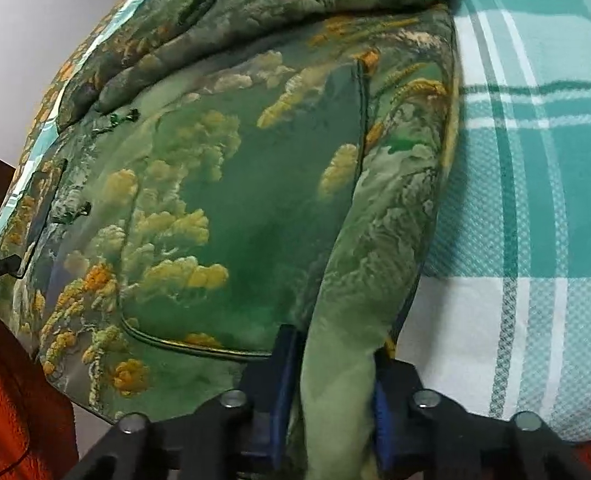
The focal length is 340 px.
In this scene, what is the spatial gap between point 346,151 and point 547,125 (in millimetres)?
96

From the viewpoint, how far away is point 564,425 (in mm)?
75

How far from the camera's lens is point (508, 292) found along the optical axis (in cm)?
10.4

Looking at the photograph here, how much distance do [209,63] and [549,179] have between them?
226mm

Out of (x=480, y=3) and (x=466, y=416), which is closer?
(x=466, y=416)

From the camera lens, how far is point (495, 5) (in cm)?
15.4

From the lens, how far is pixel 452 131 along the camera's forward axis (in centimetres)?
12.3

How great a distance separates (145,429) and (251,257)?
8.0 cm

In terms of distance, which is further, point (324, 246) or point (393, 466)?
point (324, 246)

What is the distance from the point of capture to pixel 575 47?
117 mm

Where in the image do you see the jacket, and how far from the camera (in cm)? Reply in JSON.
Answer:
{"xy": [235, 173], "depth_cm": 15.3}

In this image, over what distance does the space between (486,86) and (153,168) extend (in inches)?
7.40

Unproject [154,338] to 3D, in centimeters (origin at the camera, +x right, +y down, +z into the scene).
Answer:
(-6.7, 4.6, 14.4)

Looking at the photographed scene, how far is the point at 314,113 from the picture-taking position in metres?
0.145

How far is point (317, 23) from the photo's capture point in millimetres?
185

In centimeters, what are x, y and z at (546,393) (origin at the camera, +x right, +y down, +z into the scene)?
(8.5, 5.4, 8.3)

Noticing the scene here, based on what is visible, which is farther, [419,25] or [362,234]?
[419,25]

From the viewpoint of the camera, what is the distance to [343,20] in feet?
0.589
